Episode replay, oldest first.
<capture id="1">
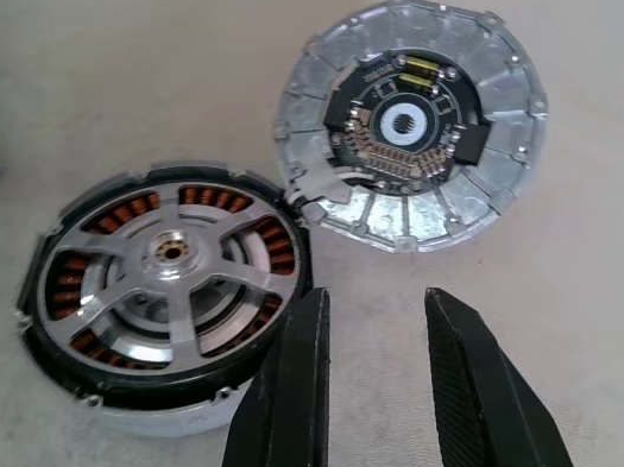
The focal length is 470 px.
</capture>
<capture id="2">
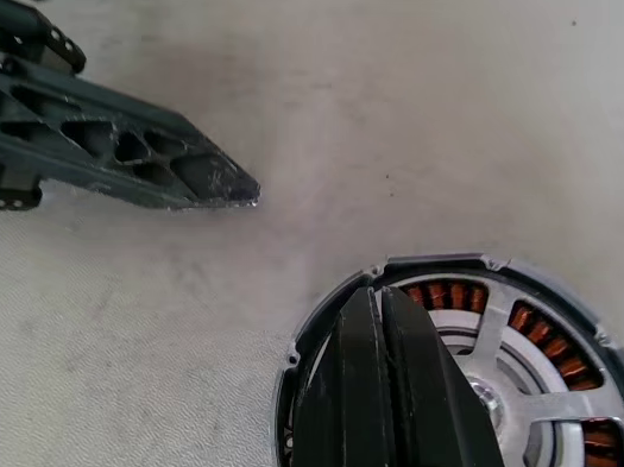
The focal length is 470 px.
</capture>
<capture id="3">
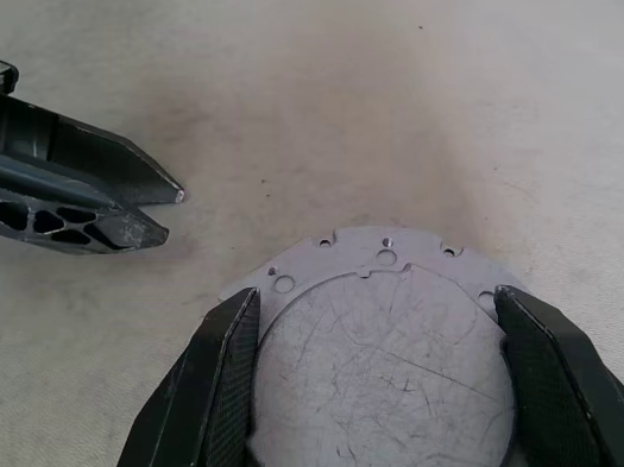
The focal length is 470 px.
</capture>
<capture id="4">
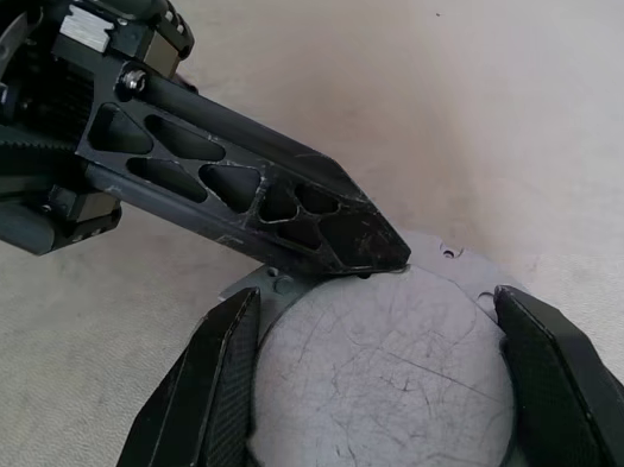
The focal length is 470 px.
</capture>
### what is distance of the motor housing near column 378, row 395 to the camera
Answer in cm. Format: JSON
{"value_cm": 8.7}

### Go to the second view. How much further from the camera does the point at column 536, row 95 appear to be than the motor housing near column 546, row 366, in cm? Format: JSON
{"value_cm": 8.1}

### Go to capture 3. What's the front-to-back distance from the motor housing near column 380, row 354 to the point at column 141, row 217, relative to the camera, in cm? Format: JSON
{"value_cm": 4.8}

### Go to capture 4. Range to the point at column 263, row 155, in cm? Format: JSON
{"value_cm": 9.7}

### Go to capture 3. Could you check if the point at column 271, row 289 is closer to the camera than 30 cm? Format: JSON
{"value": true}

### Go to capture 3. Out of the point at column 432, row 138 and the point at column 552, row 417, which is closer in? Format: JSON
{"value": "point at column 552, row 417"}

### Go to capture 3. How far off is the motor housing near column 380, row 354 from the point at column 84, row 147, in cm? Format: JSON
{"value_cm": 13.3}

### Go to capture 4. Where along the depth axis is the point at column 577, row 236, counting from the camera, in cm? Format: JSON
{"value_cm": 15.1}

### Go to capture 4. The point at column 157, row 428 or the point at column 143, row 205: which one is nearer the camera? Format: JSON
{"value": "point at column 157, row 428"}

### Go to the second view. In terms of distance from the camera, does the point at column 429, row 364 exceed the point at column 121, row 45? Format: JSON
{"value": false}

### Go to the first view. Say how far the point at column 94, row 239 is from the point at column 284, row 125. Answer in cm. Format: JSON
{"value_cm": 7.6}

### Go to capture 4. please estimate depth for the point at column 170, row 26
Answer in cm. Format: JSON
{"value_cm": 10.5}

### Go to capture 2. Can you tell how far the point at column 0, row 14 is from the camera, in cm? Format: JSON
{"value_cm": 12.3}

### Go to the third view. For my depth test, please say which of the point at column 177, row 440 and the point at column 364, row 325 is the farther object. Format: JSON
{"value": "point at column 364, row 325"}

